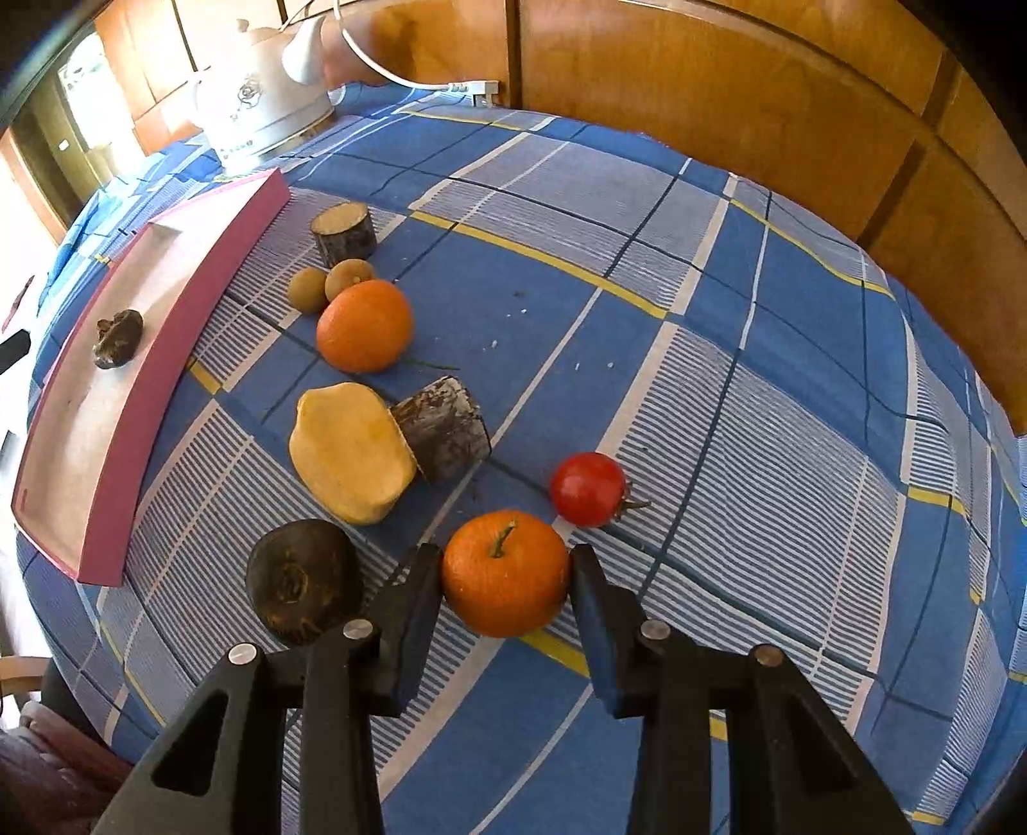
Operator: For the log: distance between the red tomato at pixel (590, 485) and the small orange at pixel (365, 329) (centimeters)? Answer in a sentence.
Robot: Going straight from the red tomato at pixel (590, 485) to the small orange at pixel (365, 329) covers 9.9 cm.
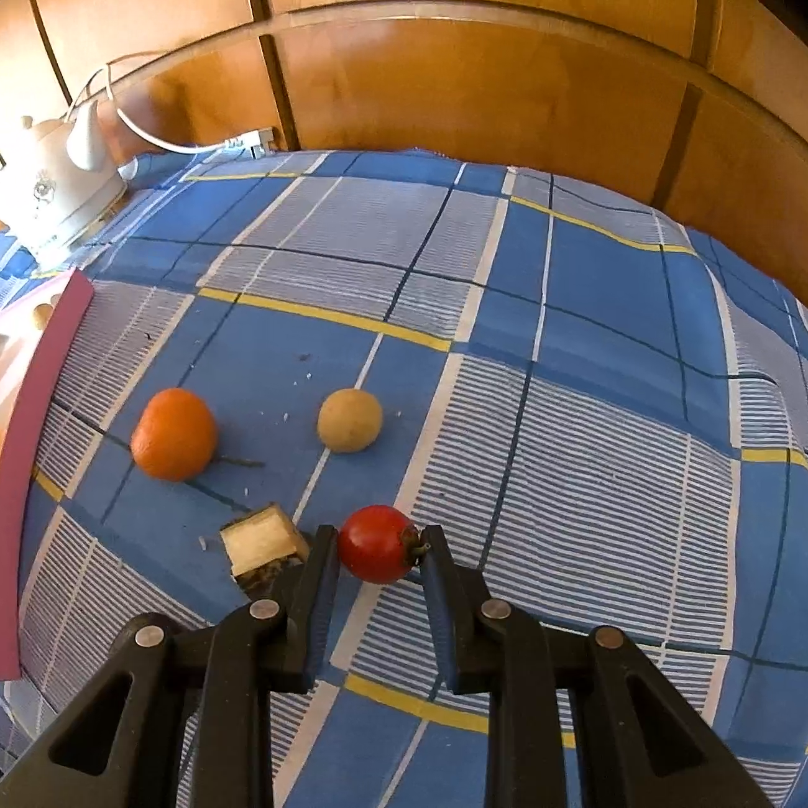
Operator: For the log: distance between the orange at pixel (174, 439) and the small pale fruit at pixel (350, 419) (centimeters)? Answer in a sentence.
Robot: Going straight from the orange at pixel (174, 439) to the small pale fruit at pixel (350, 419) covers 7.3 cm.
